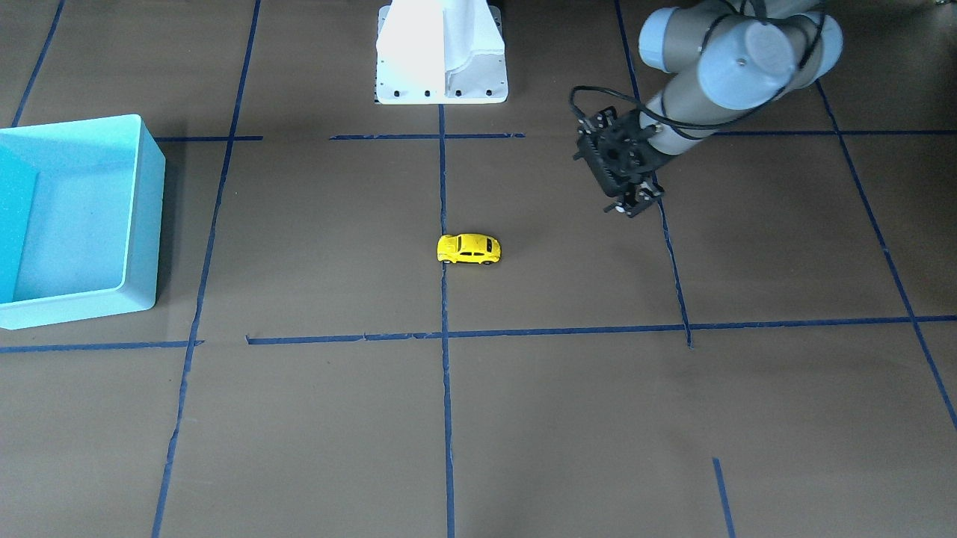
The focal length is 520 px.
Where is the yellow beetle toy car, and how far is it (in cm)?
(484, 249), 86.6 cm
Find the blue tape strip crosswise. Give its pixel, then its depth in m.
(866, 324), 0.876 m
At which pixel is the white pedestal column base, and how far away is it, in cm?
(428, 51), 100.4 cm
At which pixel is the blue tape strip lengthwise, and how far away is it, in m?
(449, 498), 0.735 m
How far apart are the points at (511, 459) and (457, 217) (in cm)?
41.6
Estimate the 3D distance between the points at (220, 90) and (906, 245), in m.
1.324
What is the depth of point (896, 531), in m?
0.746
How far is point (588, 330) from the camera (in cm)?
84.5
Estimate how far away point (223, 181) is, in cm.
92.8
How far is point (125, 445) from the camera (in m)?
0.746
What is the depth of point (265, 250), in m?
0.879
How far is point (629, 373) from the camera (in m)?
0.818
